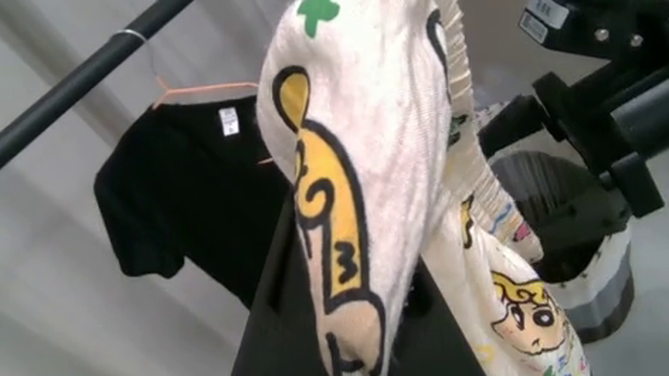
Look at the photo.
### Distance between the spot at column 495, row 81 and the spot at column 603, row 356 please
(Unit: cm) Round it.
approx. 98 centimeters

### How far does the spot at column 495, row 81 lie from the point of view of this shot? (Unit: cm) Round it.
approx. 171 centimeters

### Which has the lower depth value, the spot at column 184, row 156 or the spot at column 60, row 27?
the spot at column 184, row 156

### the depth at the spot at column 29, row 58? (Unit: cm) Round it.
approx. 66 centimeters

### Find the distance between the spot at column 55, row 149 and the camera. (Unit: cm) Round it.
approx. 71 centimeters

### At what distance from the camera does the spot at column 603, row 356 appear? (Unit: cm) Round it.
approx. 109 centimeters

